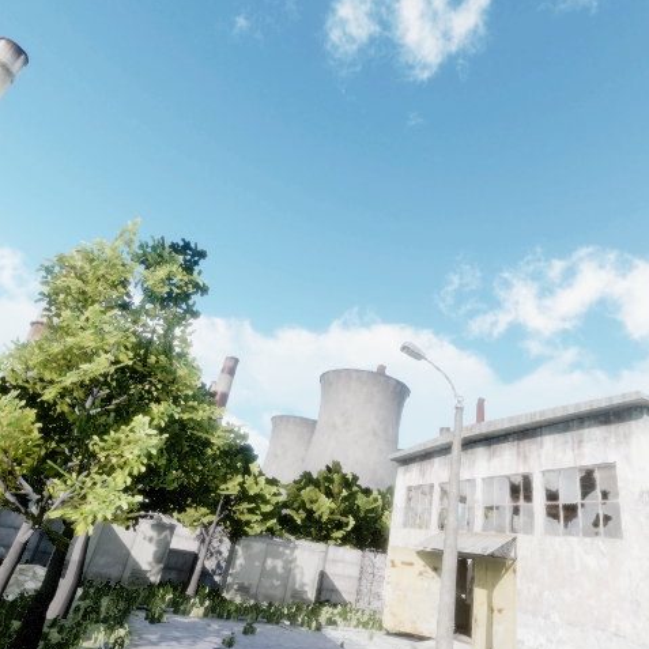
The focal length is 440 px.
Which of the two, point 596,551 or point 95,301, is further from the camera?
point 596,551

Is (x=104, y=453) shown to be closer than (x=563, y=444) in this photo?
Yes

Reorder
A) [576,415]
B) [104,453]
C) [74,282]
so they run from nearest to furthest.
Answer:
1. [104,453]
2. [74,282]
3. [576,415]

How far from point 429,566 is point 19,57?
4488 cm

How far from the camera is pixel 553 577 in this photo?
50.9 feet

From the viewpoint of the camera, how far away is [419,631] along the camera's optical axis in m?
20.9

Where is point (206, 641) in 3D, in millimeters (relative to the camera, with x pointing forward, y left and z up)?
(15745, 4171, -11482)

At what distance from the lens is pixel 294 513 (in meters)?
32.7

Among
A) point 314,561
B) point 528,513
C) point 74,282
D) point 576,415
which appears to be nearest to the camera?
point 74,282

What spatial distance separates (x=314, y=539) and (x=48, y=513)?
90.9ft

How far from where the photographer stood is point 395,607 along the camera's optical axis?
71.3ft

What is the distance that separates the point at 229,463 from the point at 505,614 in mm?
13181

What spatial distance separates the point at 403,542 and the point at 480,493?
7.93 m

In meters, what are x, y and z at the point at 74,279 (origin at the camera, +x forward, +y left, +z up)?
(9.31, 4.92, 0.84)

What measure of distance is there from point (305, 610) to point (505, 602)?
13.3 m

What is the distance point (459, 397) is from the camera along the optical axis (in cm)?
1444

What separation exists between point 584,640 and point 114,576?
22431 mm

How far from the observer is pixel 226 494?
2579 cm

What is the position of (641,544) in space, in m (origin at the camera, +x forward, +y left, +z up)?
(12.84, -10.31, -7.20)

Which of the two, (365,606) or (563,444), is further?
(365,606)

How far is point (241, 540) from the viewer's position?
1031 inches

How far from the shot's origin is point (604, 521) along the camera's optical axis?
30349mm

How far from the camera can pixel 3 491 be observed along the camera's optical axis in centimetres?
865
